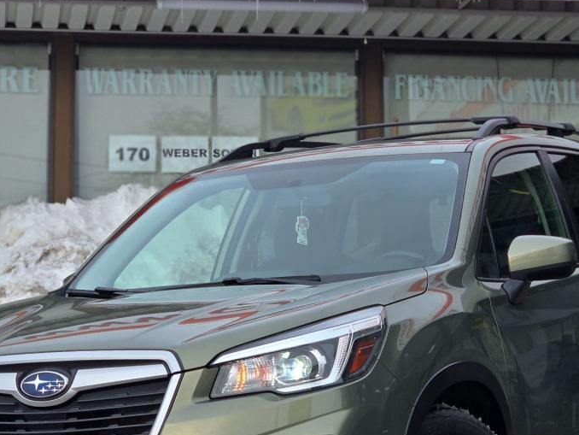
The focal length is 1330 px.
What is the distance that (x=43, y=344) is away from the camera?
4342mm

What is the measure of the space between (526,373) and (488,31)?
20.1 ft

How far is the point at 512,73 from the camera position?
11.2 m

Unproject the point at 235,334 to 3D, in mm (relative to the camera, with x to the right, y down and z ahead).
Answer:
(-169, 365, 4156)

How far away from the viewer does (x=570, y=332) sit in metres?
5.40

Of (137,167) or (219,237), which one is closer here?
(219,237)

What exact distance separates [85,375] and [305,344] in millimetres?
694

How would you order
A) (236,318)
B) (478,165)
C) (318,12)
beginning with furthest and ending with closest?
(318,12)
(478,165)
(236,318)

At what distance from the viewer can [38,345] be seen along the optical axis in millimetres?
4346

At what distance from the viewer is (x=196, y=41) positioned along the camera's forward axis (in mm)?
10809

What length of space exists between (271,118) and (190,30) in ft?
3.16

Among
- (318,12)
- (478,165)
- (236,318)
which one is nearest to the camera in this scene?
(236,318)

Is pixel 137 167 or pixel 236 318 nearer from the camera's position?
pixel 236 318

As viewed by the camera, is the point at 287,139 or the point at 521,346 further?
the point at 287,139

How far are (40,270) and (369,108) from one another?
2992mm

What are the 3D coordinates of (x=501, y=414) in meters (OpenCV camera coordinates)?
(0.77, 0.72, 4.84)

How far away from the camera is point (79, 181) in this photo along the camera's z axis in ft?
34.9

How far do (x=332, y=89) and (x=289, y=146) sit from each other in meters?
4.44

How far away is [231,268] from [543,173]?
154 cm

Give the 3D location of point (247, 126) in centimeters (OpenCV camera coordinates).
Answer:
(-34, -74, 1089)

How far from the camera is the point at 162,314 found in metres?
4.53

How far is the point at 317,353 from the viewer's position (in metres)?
4.14

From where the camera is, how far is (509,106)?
36.6 feet
